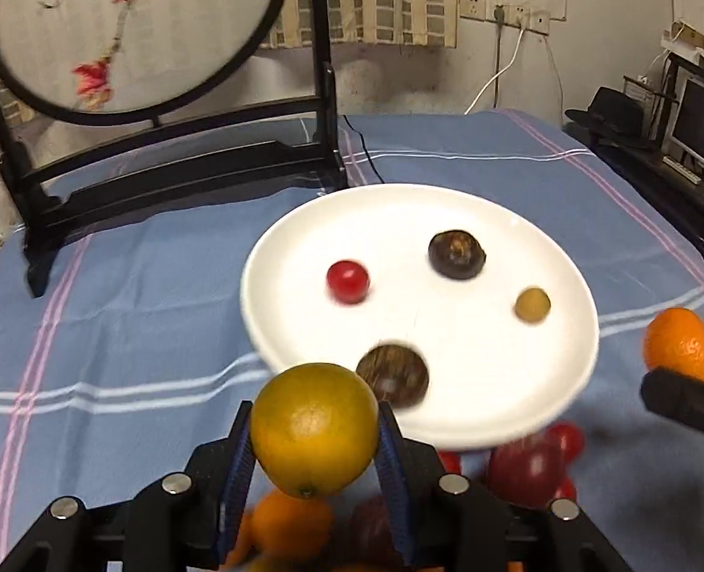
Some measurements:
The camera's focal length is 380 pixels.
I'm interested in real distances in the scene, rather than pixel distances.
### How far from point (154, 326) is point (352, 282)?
About 15.5 cm.

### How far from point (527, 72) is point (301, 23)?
About 73.8 cm.

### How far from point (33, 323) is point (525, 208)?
About 52.2 cm.

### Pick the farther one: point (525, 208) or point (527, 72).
Point (527, 72) is more distant.

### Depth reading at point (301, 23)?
I'd estimate 74.8 cm.

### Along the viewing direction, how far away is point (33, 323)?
25.8 cm or so.

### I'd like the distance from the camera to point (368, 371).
It's roughly 20.4 cm from the lens.

